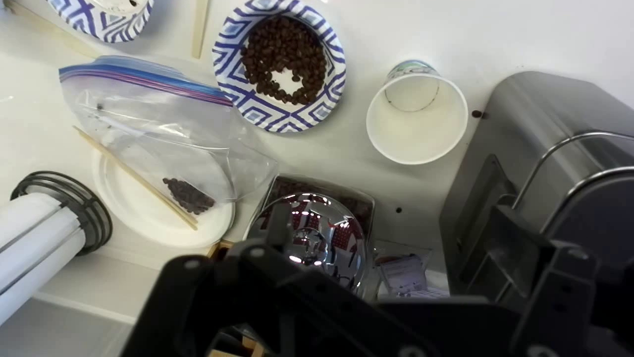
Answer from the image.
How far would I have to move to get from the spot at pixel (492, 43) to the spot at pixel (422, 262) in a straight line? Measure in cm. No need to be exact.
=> ~32 centimeters
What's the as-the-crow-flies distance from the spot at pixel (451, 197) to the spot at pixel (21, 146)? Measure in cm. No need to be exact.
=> ~66 centimeters
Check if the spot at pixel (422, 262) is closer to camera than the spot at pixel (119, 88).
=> no
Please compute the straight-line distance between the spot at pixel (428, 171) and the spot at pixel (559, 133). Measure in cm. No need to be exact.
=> ~21 centimeters
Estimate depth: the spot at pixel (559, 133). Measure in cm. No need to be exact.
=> ~27 centimeters
